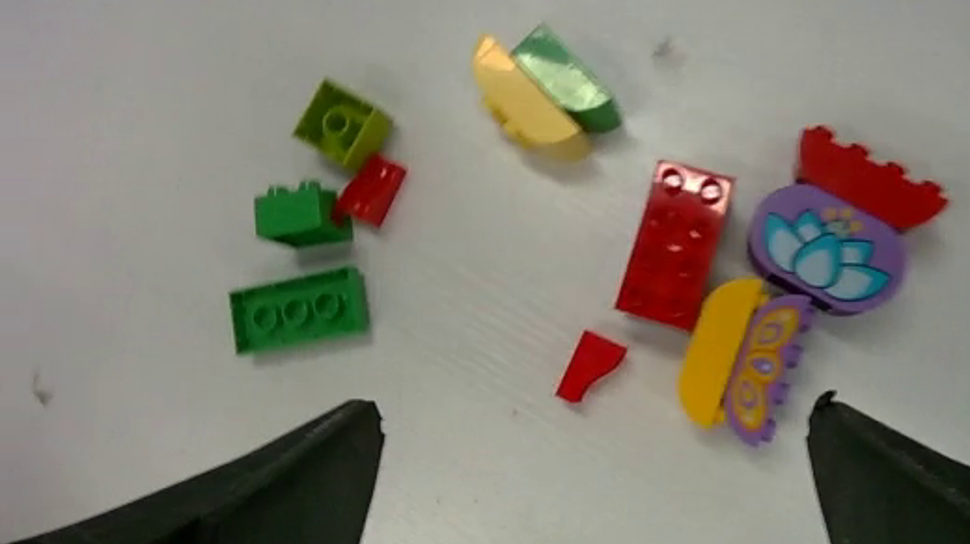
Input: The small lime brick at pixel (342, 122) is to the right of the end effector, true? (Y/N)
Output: N
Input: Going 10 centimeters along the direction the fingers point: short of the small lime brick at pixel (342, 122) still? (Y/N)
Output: Y
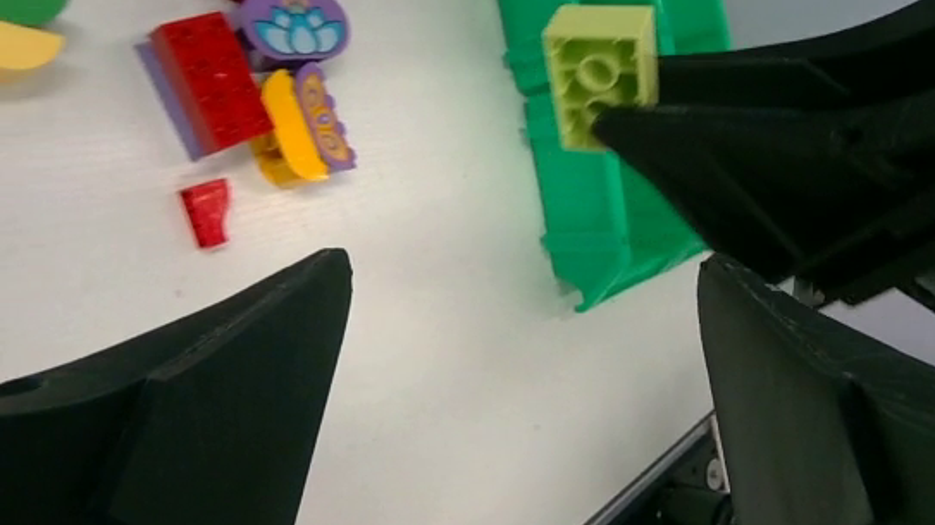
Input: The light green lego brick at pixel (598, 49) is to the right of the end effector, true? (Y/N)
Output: Y
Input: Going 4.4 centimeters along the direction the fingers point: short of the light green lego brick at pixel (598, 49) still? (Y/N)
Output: Y
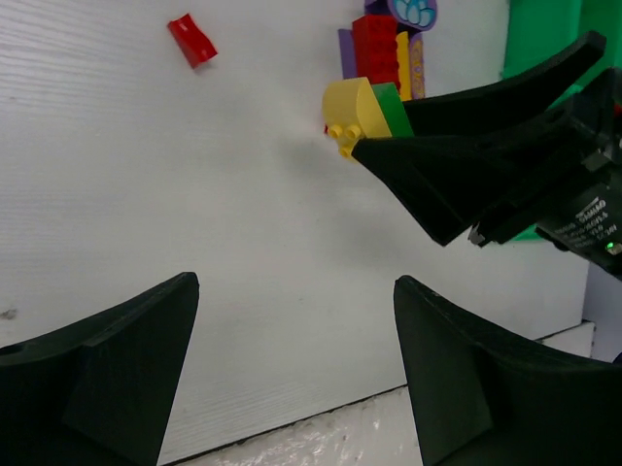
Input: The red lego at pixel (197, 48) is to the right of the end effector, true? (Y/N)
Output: N
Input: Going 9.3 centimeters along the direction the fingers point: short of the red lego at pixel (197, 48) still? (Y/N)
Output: Y
